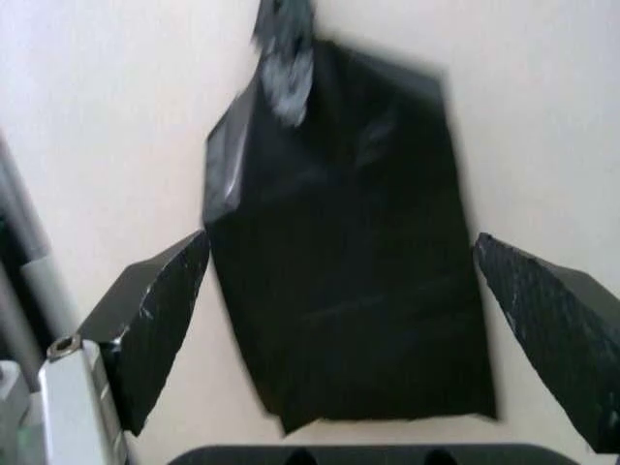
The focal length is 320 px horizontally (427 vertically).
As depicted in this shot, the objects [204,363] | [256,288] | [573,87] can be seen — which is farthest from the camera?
[204,363]

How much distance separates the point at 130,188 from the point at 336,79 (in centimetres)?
37.5

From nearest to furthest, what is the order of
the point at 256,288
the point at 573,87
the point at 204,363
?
the point at 573,87
the point at 256,288
the point at 204,363

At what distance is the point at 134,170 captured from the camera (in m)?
0.501

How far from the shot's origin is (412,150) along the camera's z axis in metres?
0.311

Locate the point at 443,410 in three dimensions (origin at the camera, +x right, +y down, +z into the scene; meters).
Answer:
(0.163, 0.158, 0.371)

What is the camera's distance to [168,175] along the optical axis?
481 mm

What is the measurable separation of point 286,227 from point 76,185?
42.4cm

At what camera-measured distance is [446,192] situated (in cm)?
30.6

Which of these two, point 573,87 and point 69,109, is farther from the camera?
point 69,109

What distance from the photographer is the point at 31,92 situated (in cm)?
53.0

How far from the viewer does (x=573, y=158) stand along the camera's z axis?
31.4 cm

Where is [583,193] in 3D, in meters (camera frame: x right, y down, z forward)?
(0.285, -0.031, 0.319)

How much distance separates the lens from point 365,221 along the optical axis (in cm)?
35.4

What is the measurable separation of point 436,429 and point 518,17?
15.33 inches

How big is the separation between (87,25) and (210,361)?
0.438m

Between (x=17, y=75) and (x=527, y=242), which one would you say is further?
(x=17, y=75)

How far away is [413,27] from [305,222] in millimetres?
197

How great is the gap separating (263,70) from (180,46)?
149mm

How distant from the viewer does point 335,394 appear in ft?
1.406

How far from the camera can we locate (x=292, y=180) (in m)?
0.367

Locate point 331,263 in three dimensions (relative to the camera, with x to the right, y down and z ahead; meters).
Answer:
(0.031, 0.027, 0.383)
